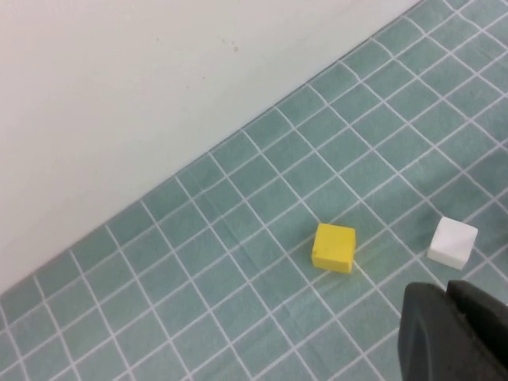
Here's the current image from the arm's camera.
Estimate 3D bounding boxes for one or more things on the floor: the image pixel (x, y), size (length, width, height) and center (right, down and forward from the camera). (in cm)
white cube: [452, 240]; [3.9, 3.3, 2.8]; [18.2, 5.2, 44.8] cm
yellow cube: [334, 247]; [3.9, 3.8, 3.6]; [8.0, 6.0, 46.7] cm

